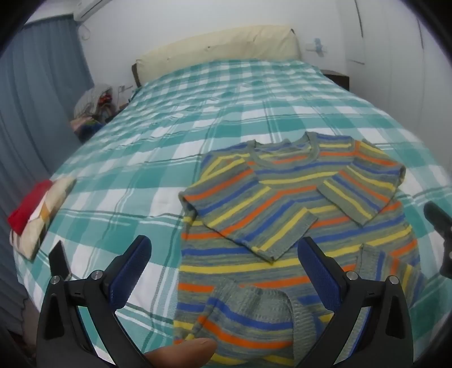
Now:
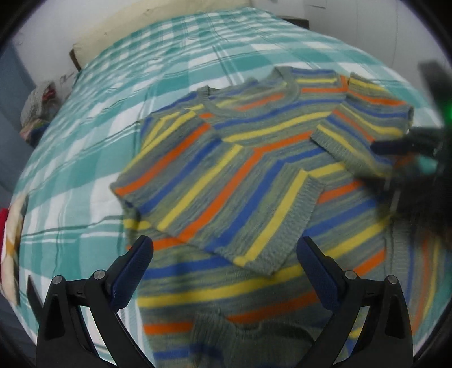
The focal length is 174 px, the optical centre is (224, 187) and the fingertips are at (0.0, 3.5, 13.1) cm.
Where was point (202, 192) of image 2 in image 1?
[240, 210]
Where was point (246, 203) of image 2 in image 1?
[266, 221]
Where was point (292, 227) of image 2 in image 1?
[290, 238]
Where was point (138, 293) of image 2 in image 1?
[182, 263]
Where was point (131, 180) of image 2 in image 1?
[196, 193]
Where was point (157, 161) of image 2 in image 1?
[214, 185]
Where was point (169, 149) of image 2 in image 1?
[224, 180]
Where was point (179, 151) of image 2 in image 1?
[230, 183]
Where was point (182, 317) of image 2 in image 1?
[208, 282]
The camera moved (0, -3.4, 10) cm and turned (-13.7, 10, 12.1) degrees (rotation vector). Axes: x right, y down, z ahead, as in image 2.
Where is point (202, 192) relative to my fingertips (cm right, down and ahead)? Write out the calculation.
Match in image 1: (240, 210)
Lens distortion: small
Without the rotation = (240, 210) rotated by (13.7, -10, -12.1) degrees = (210, 168)
Disparity in y = 168 - 192 = -24 px
Pixels from centre = 168 - 187 = -19 px
Depth = (focal length * move down - pixels from centre * move ahead) / disparity = (174 * (-3.4) - (-19) * 10) / (-24) = (-591.6 - (-190)) / (-24) = -401.6 / (-24) = 16.7 cm
Right of the camera = (x - centre x) * depth / focal length = (202 - 224) * 16.7 / 174 = -2.1 cm
Down from the camera = (y - centre y) * depth / focal length = (192 - 187) * 16.7 / 174 = 0.5 cm
Offset = (right, down, depth) - fingertips = (-2.1, 0.5, 16.7) - (0.0, 3.5, 13.1) = (-2.1, -3.0, 3.6) cm
If I closed now, would that point be between the fingertips? no
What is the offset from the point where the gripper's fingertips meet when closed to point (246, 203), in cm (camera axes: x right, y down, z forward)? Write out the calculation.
Match in image 1: (266, 221)
Lens distortion: small
Without the rotation = (266, 221) rotated by (13.7, -10, -12.1) degrees = (236, 173)
Disparity in y = 173 - 203 = -30 px
Pixels from centre = 173 - 187 = -14 px
Depth = (focal length * move down - pixels from centre * move ahead) / disparity = (174 * (-3.4) - (-14) * 10) / (-30) = (-591.6 - (-140)) / (-30) = -451.6 / (-30) = 15.1 cm
Right of the camera = (x - centre x) * depth / focal length = (246 - 224) * 15.1 / 174 = 1.9 cm
Down from the camera = (y - centre y) * depth / focal length = (203 - 187) * 15.1 / 174 = 1.4 cm
Offset = (right, down, depth) - fingertips = (1.9, 1.4, 15.1) - (0.0, 3.5, 13.1) = (1.9, -2.1, 2.0) cm
If I closed now, would that point be between the fingertips? no
